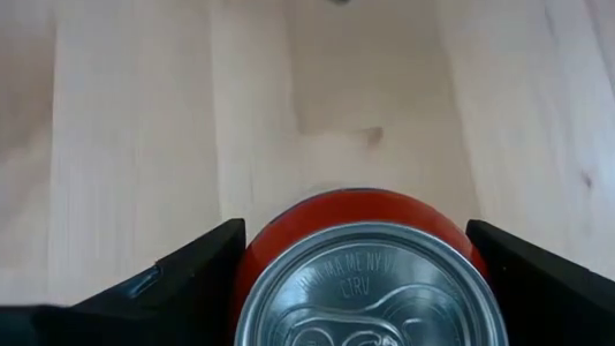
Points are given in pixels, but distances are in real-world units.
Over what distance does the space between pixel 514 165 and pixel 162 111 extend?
0.679ft

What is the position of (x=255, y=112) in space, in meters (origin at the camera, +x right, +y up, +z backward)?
(-0.031, 0.036, -0.220)

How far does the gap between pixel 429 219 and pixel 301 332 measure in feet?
0.120

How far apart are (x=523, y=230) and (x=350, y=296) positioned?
16.9 centimetres

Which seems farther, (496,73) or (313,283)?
(496,73)

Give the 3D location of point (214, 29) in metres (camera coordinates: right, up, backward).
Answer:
(-0.058, 0.090, -0.233)

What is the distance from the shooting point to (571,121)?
0.719ft

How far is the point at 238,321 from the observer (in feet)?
0.252

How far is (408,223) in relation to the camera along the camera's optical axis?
0.261ft

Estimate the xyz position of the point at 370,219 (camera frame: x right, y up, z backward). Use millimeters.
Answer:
(13, -10, -80)

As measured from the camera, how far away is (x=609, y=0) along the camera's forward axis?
23.8cm

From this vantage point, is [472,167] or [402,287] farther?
[472,167]

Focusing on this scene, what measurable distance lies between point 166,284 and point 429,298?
0.052m

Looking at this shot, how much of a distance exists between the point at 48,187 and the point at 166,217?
0.231 feet

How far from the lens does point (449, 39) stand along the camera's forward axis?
0.231 metres

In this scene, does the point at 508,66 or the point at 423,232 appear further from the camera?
the point at 508,66

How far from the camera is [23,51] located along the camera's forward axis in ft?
0.751

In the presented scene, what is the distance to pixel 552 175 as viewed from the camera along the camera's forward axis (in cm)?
21.2

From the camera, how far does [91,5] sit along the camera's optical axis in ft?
0.776

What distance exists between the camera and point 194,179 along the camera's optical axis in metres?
0.211
